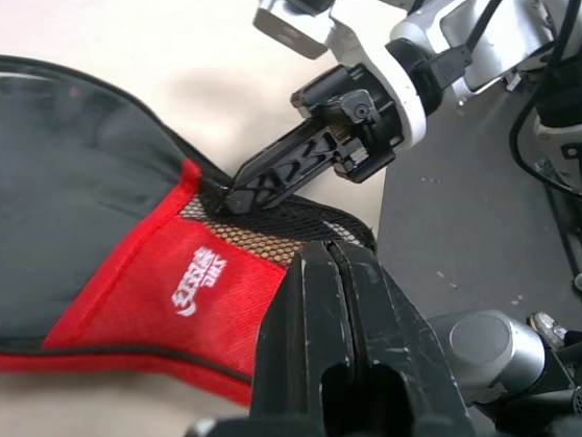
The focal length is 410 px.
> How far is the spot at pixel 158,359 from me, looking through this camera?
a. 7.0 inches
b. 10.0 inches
a. 7.0 inches
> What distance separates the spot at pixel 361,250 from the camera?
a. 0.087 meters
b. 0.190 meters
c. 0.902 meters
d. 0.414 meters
a. 0.087 meters
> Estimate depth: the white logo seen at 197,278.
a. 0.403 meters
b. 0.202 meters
b. 0.202 meters
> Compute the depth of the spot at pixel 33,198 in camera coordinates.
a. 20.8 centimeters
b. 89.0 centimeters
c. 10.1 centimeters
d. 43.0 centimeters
a. 20.8 centimeters
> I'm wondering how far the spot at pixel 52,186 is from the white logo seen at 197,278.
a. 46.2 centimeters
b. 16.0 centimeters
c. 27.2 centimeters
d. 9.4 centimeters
d. 9.4 centimeters
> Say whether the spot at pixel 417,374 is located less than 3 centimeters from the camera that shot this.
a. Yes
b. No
b. No
